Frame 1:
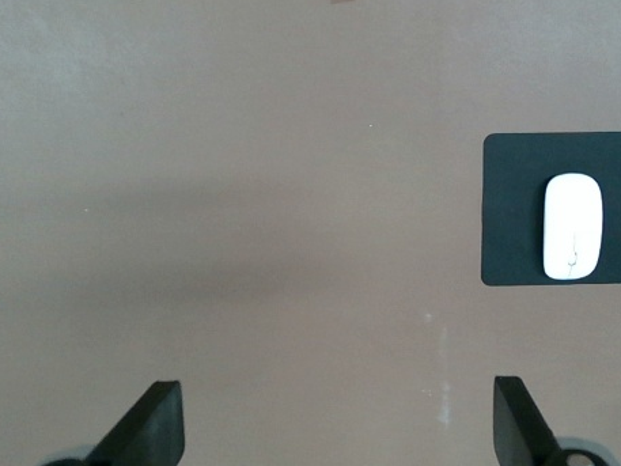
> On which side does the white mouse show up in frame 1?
right
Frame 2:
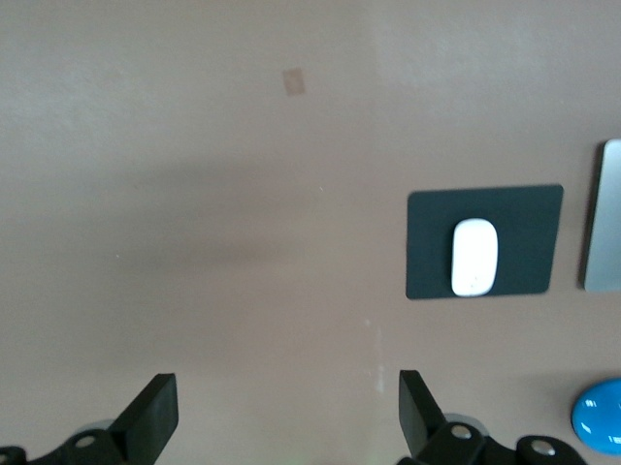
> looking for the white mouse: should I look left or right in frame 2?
right
